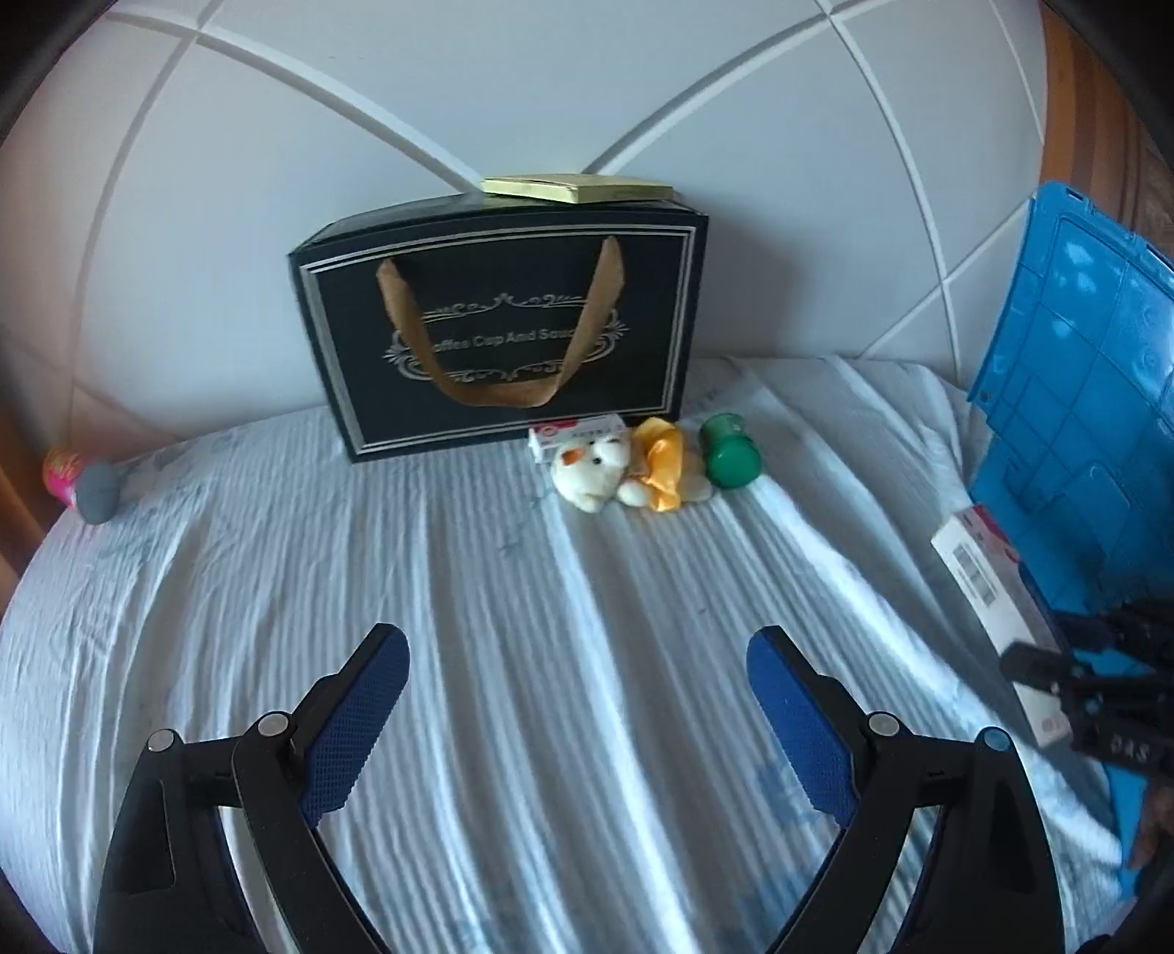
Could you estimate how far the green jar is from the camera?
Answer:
31 centimeters
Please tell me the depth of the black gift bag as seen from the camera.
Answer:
29 centimeters
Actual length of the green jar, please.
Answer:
6 centimeters
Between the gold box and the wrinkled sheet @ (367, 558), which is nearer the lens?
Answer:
The gold box
